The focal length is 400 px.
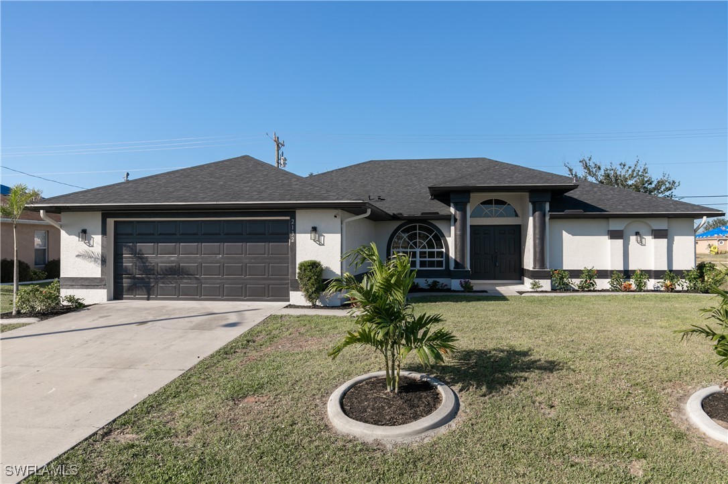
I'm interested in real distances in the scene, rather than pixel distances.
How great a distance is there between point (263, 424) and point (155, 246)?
884cm

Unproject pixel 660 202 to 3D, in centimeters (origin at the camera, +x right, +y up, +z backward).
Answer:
(1084, 145, -1451)

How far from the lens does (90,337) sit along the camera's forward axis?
7.39 metres

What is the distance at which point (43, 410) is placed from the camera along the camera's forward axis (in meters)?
4.28

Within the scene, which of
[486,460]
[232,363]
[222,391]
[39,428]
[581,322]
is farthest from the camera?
[581,322]

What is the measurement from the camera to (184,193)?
11.1 m

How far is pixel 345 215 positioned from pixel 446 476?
8531 mm

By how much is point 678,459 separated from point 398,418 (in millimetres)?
2342

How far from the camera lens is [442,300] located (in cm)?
1168

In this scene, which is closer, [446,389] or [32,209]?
[446,389]

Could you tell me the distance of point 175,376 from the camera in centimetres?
532

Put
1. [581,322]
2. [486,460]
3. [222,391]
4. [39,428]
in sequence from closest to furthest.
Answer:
[486,460]
[39,428]
[222,391]
[581,322]

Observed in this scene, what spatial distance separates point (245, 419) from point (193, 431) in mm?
484

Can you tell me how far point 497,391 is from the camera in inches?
178

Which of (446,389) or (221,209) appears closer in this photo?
(446,389)

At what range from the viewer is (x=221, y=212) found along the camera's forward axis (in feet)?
35.6

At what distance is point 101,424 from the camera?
397 cm

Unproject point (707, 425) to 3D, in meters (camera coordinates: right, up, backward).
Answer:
(3.14, -1.68, -3.63)

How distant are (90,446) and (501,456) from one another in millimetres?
3627

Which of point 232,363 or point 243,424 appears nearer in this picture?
point 243,424

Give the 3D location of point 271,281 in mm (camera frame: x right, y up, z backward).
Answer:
(-2525, -1083, -10875)

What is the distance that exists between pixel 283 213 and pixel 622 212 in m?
11.6

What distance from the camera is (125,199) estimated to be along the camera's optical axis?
1091 centimetres
